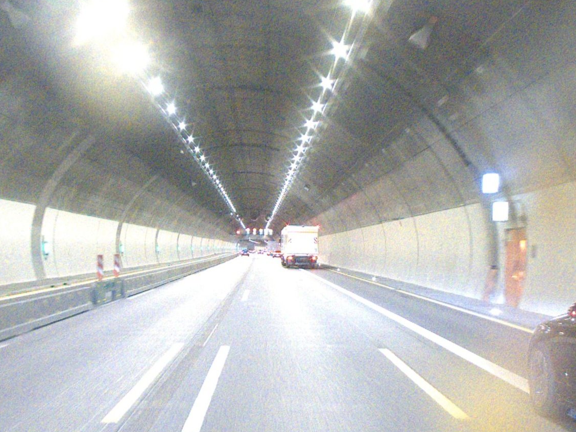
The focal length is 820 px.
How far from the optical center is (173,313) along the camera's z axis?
63.4 feet

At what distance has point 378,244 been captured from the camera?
51.6 meters

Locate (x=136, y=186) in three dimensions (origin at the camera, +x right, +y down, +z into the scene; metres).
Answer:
(-9.59, -1.78, 52.15)

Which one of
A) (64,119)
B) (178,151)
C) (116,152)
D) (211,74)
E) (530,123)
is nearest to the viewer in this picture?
(530,123)

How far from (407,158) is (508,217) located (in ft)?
33.0

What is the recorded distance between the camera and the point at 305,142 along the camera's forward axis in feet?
156

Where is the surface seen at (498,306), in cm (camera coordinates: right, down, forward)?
(593, 242, 2327)

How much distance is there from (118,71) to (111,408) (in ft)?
71.9

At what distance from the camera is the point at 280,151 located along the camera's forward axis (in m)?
56.2

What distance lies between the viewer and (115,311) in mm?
19820

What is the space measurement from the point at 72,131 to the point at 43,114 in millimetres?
4170

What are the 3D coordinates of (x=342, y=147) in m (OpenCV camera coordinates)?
(2.77, -3.33, 42.23)

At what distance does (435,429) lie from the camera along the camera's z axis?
284 inches

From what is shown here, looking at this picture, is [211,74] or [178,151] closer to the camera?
[211,74]

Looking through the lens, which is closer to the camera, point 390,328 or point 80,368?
point 80,368

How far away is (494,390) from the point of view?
30.7 ft

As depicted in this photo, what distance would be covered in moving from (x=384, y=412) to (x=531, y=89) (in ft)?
38.9

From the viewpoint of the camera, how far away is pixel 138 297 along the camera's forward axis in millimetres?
25466

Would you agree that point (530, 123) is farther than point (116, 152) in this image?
No

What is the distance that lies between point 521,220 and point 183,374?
48.2 ft

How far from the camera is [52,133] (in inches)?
1186

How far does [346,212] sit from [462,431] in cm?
5503

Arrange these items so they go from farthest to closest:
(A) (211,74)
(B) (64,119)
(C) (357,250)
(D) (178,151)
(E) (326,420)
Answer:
(C) (357,250) > (D) (178,151) > (A) (211,74) > (B) (64,119) > (E) (326,420)
